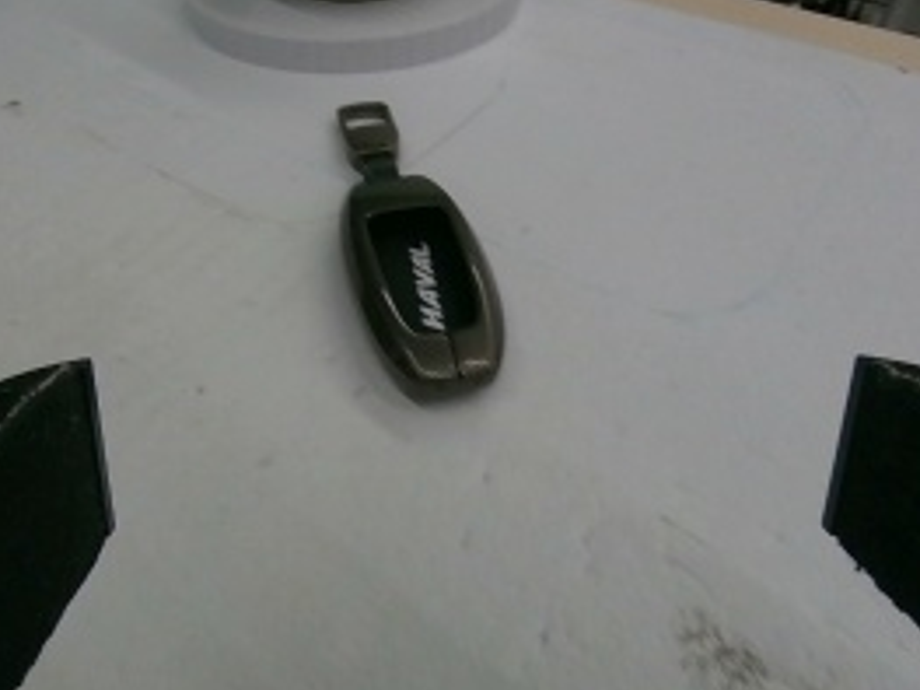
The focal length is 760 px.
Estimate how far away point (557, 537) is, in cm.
17.7
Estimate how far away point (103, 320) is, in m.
0.230
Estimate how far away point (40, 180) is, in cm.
28.3
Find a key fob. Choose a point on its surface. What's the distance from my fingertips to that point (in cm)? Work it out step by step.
Where the fingertips would meet: pixel (443, 400), depth ≈ 11.2 cm
Key fob: pixel (414, 253), depth ≈ 22.6 cm
Ahead = object depth - fingertip depth = 22.6 - 11.2 = 11.4 cm
Right of the fingertips ≈ 0.0 cm
Down from the fingertips ≈ -3.7 cm
Straight-line distance = √(ahead² + right² + down²) = √(11.4² + 0.0² + (-3.7)²) = 12.0 cm
